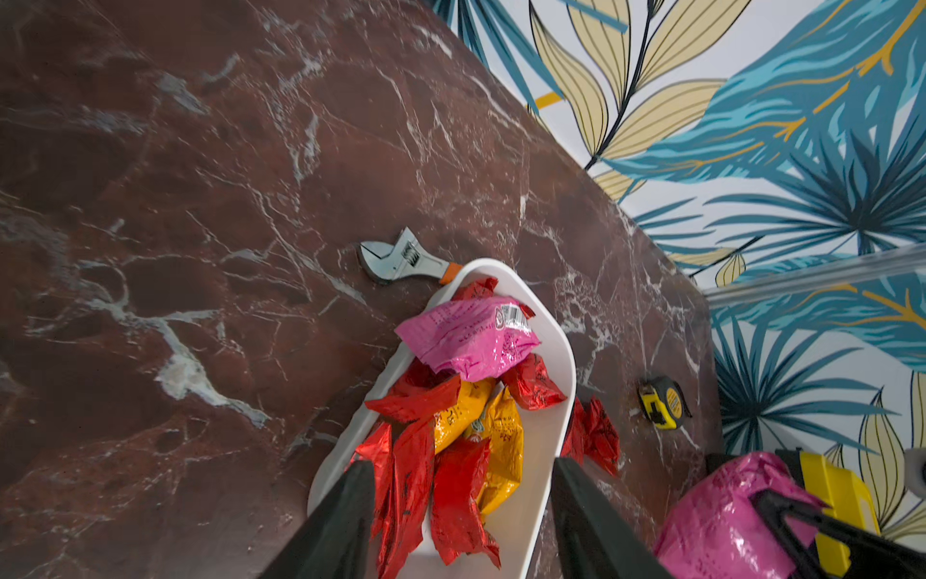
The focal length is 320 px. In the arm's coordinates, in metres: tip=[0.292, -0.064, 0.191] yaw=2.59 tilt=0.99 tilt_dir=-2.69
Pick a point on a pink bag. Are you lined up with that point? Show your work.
Pink bag: pixel (470, 336)
Spot straight below the gripper: (301, 432)
Error right in the image ≈ 0.062 m
Error up in the image ≈ 0.054 m
Image right, in the arm's axes = (cos(yaw), sin(yaw)) = (cos(2.59), sin(2.59)) = (-0.852, 0.524)
Image up, in the arm's axes = (-sin(yaw), cos(yaw)) = (-0.524, -0.852)
Move = error right × image right + error up × image up = 0.062 × (-0.852, 0.524) + 0.054 × (-0.524, -0.852) = (-0.081, -0.014) m
Target = tip + move = (0.292, -0.064) + (-0.081, -0.014) = (0.211, -0.078) m
Distance to move = √((-0.081)² + (-0.014)²) = 0.082 m
Lined up (within 0.02 m)? 0.082 ≥ 0.02, so no
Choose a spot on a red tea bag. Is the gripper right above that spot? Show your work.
Red tea bag: pixel (458, 531)
Spot straight below the gripper: (301, 432)
Error right in the image ≈ 0.102 m
Error up in the image ≈ -0.064 m
Image right, in the arm's axes = (cos(yaw), sin(yaw)) = (cos(2.59), sin(2.59)) = (-0.852, 0.524)
Image up, in the arm's axes = (-sin(yaw), cos(yaw)) = (-0.524, -0.852)
Move = error right × image right + error up × image up = 0.102 × (-0.852, 0.524) + (-0.064) × (-0.524, -0.852) = (-0.053, 0.108) m
Target = tip + move = (0.292, -0.064) + (-0.053, 0.108) = (0.239, 0.044) m
Distance to move = √((-0.053)² + 0.108²) = 0.120 m
Lined up (within 0.02 m)? 0.120 ≥ 0.02, so no
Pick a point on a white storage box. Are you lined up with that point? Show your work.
White storage box: pixel (512, 523)
Spot straight below the gripper: (301, 432)
Error right in the image ≈ 0.154 m
Error up in the image ≈ -0.069 m
Image right, in the arm's axes = (cos(yaw), sin(yaw)) = (cos(2.59), sin(2.59)) = (-0.852, 0.524)
Image up, in the arm's axes = (-sin(yaw), cos(yaw)) = (-0.524, -0.852)
Move = error right × image right + error up × image up = 0.154 × (-0.852, 0.524) + (-0.069) × (-0.524, -0.852) = (-0.095, 0.139) m
Target = tip + move = (0.292, -0.064) + (-0.095, 0.139) = (0.197, 0.075) m
Distance to move = √((-0.095)² + 0.139²) = 0.168 m
Lined up (within 0.02 m)? 0.168 ≥ 0.02, so no
